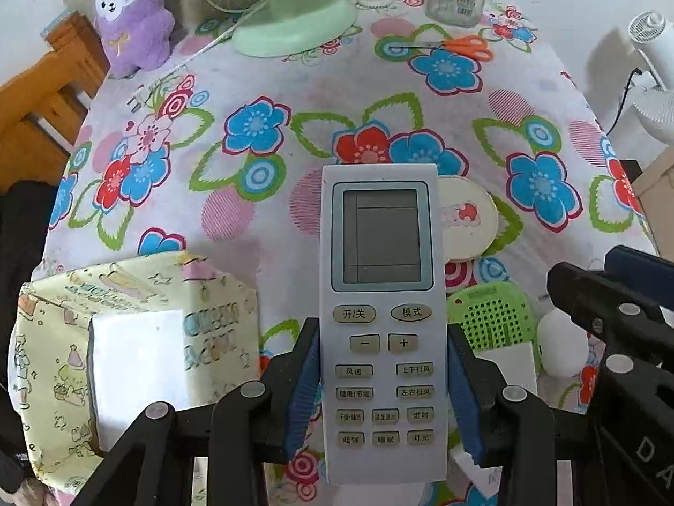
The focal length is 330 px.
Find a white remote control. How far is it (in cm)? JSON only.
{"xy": [381, 233], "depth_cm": 11.4}
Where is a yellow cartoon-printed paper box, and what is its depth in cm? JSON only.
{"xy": [107, 291], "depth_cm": 16.5}
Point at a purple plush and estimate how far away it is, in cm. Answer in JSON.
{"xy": [134, 30], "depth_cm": 28.6}
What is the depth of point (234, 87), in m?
0.324
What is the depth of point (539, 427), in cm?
6.1
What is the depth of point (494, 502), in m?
0.181
